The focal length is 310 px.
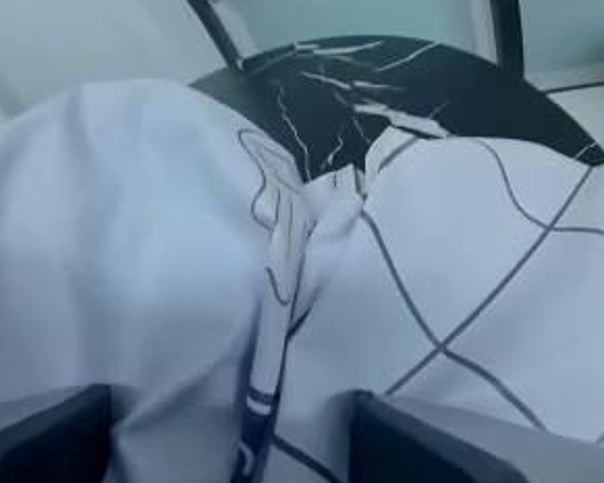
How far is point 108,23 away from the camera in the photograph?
64.3cm

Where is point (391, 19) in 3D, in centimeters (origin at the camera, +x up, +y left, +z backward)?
(71.3, -32.0, -91.0)

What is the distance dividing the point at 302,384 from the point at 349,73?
10.25 inches

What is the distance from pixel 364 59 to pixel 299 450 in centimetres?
30.0

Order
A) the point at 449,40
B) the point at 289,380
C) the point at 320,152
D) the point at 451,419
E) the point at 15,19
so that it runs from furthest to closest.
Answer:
the point at 449,40
the point at 15,19
the point at 320,152
the point at 289,380
the point at 451,419

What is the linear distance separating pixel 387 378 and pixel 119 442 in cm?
7.6

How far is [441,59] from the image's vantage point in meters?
0.220

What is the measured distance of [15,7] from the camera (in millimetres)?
551

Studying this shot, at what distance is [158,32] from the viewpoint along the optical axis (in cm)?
67.0

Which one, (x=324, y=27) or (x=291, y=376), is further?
(x=324, y=27)

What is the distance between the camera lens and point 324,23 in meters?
0.937

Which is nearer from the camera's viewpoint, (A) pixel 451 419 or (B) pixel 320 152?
(A) pixel 451 419

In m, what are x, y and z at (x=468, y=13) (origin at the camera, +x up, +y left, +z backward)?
(0.716, -0.568, -0.860)

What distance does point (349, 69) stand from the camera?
266 millimetres

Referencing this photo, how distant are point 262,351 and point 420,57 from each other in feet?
0.838

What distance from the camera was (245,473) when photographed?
81 millimetres

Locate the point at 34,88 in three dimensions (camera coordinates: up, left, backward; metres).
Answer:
(0.550, 0.908, -0.774)

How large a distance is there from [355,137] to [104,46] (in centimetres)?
91.6

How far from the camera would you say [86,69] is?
0.745 meters

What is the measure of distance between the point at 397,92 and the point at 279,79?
0.161 metres

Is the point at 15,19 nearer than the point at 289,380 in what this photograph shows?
No

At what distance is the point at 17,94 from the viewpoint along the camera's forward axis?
2.564 ft

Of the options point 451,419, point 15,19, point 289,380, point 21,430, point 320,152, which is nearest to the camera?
point 21,430
